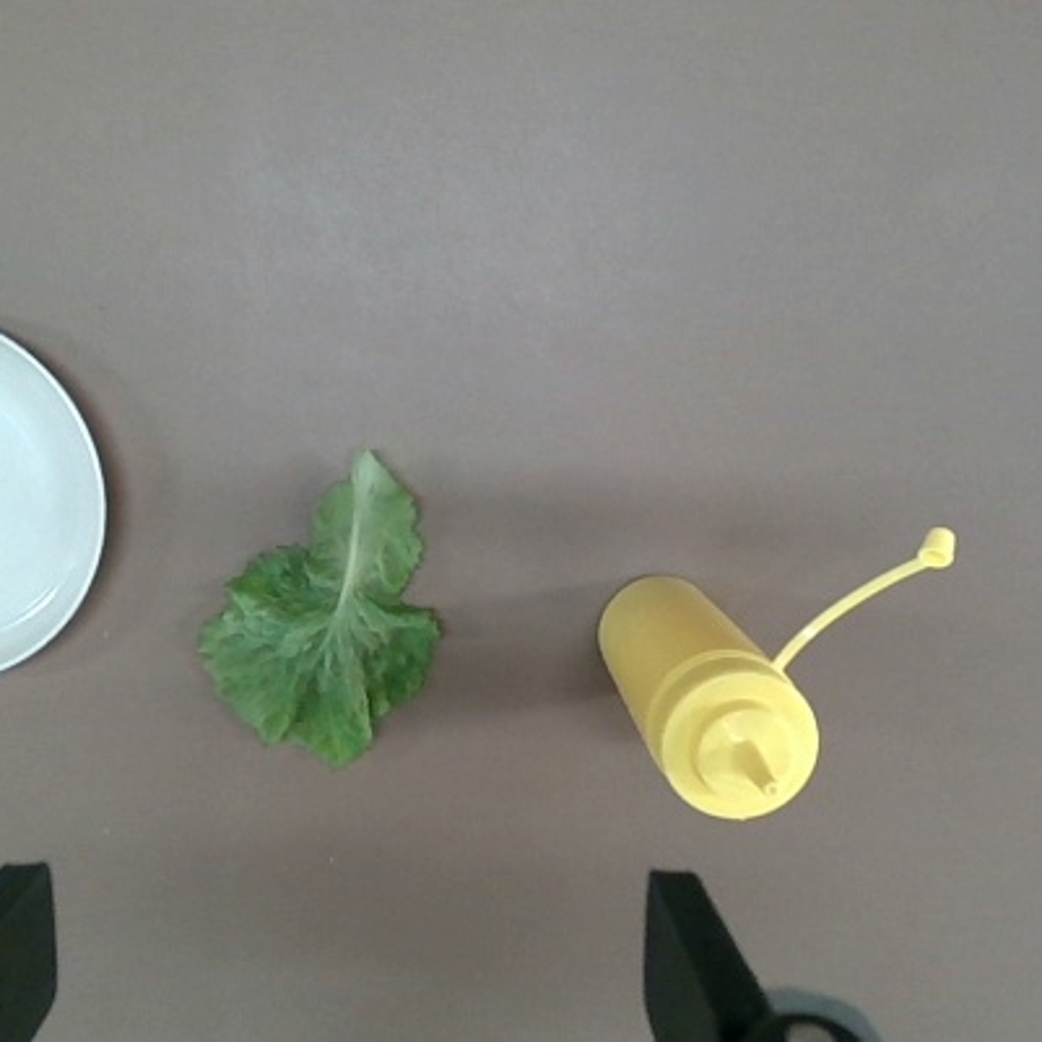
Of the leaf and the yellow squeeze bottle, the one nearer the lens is the yellow squeeze bottle.
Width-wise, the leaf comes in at 0.138 m.
